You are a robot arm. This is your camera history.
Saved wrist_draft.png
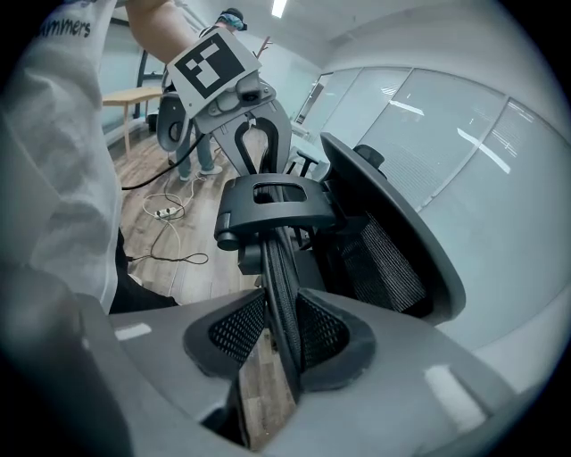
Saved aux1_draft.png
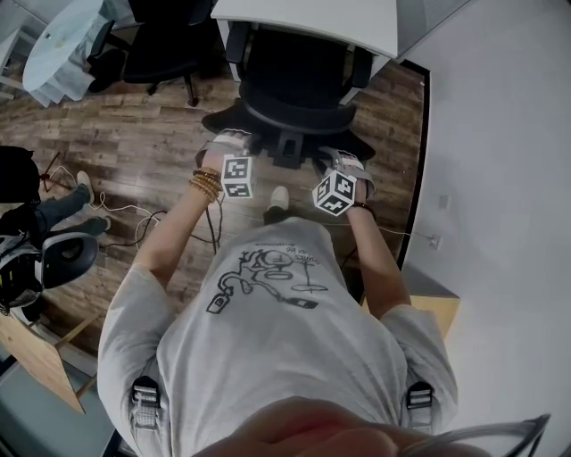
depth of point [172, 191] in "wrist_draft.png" Depth: 105.2 cm.
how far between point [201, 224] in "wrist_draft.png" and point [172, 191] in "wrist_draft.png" Around 49.9 cm, point to point.
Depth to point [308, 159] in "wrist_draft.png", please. Close to 116.2 cm.
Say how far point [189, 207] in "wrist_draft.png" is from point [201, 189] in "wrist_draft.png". Around 27.9 cm.
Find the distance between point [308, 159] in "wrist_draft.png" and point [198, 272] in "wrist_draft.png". Somewhere around 128.5 cm.
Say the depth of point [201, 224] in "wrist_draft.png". Looks like 103.4 cm.
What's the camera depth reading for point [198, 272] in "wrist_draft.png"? About 82.2 cm from the camera.
